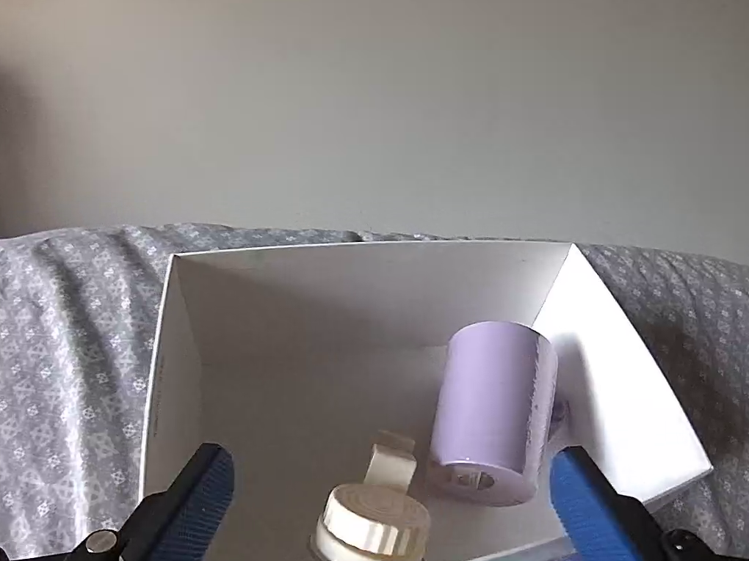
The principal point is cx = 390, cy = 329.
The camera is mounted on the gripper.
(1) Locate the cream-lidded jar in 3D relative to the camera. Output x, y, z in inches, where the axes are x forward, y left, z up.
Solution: (7.9, 0.2, -3.8)
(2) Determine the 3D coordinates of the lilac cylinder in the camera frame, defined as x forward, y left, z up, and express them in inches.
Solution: (10.7, -2.6, -1.8)
